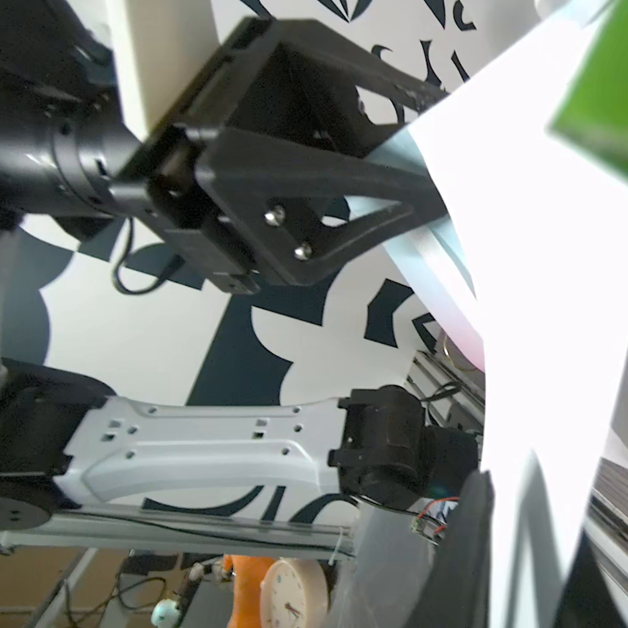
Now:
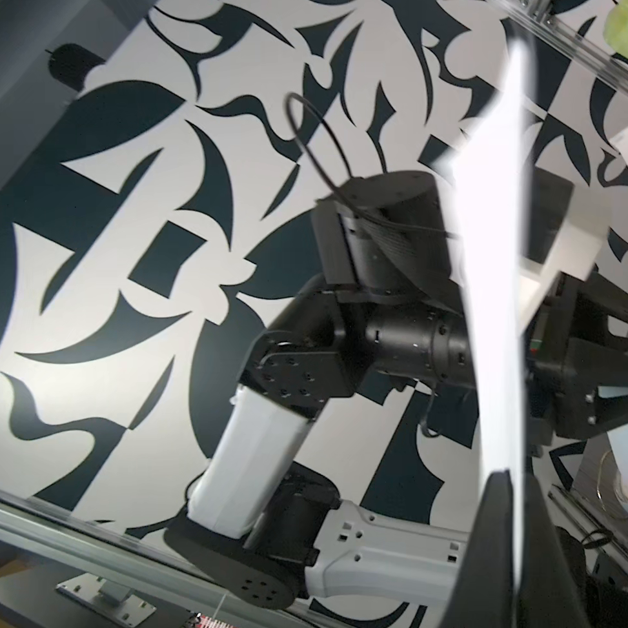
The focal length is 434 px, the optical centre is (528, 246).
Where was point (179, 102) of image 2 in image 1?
out of view
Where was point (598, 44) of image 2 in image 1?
out of view
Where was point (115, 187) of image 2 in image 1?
out of view
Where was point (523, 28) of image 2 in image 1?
out of view
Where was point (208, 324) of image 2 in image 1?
out of view
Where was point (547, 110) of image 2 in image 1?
out of view
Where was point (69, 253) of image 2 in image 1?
out of view
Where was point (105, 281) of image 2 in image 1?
out of view
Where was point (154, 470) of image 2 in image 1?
out of view
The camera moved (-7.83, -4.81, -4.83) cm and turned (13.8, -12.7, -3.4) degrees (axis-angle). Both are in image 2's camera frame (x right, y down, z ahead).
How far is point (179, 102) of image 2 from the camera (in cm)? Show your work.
Same point in image 1: out of view, so can't triangulate
Depth: about 67.3 cm
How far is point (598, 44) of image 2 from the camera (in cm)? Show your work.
Same point in image 1: out of view, so can't triangulate
Depth: about 87.8 cm
